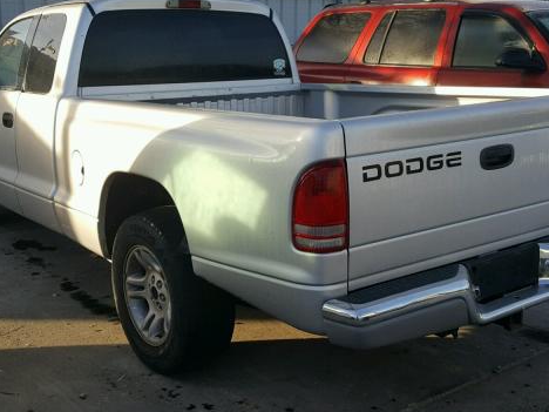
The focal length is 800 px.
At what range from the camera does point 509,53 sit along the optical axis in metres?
6.21

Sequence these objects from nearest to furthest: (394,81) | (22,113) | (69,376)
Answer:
(69,376), (22,113), (394,81)

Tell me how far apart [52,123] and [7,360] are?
4.43ft

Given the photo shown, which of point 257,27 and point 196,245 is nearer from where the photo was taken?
point 196,245

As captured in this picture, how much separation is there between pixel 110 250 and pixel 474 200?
6.51 ft

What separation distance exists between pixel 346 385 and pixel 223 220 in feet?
3.83

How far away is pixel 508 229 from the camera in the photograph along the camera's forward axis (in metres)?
3.52

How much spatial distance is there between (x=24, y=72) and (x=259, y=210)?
275 cm

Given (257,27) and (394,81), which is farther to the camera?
(394,81)

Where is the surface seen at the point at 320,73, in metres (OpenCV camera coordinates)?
(0.45, -1.28, 7.70)

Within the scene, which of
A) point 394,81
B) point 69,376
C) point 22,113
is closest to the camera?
point 69,376

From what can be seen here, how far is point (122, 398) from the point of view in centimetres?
375

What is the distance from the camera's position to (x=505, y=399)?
3.72m

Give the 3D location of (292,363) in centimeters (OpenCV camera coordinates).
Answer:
(10, 82, 415)

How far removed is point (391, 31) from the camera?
7.25m

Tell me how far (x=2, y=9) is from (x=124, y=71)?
743 centimetres

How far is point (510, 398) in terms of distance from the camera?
373cm

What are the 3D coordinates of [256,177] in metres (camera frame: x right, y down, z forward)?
(-0.07, -0.11, 3.10)

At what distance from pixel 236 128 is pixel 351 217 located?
2.12ft

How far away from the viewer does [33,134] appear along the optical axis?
4.85m

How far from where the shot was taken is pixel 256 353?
427cm

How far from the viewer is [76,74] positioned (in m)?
4.59

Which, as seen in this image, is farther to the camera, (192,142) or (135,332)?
(135,332)
